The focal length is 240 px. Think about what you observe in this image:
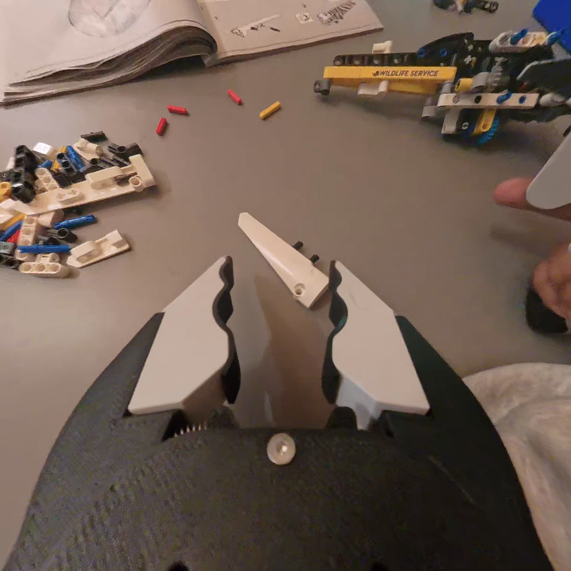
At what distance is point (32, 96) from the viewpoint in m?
0.192

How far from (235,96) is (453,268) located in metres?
0.235

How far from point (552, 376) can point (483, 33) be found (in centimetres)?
37.0

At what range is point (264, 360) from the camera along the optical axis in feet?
0.519

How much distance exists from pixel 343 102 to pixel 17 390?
32.7 centimetres

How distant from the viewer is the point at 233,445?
5.1cm

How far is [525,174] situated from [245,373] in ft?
0.995

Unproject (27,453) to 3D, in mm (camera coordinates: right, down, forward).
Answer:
(-143, 93, 133)

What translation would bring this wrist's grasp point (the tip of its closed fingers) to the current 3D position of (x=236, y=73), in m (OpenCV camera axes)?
(-0.046, -0.184, 0.071)

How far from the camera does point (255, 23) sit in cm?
23.8

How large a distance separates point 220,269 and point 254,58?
23.8 centimetres

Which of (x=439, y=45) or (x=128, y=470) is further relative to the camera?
(x=439, y=45)

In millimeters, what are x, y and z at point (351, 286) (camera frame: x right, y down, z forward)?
(30, 0, 109)

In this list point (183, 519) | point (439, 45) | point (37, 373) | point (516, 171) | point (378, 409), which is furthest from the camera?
point (516, 171)

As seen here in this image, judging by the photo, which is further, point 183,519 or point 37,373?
point 37,373

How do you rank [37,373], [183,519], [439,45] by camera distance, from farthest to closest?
1. [439,45]
2. [37,373]
3. [183,519]

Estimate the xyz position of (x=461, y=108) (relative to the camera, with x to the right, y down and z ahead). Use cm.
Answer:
(14.7, -14.9, 20.1)

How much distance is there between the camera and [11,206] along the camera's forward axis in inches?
6.30

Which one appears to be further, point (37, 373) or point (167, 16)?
point (167, 16)

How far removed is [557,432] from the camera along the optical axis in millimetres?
109

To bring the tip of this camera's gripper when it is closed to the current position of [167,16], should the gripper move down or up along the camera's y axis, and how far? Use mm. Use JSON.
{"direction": "up", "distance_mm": 202}

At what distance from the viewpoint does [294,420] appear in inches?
5.92

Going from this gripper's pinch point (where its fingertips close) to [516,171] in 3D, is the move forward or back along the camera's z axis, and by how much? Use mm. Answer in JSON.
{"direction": "forward", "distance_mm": 69}

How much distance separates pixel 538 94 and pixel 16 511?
1.428ft

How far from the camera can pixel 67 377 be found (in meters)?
0.145

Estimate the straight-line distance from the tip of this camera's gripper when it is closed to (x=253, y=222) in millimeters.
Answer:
49

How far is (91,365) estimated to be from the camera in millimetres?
147
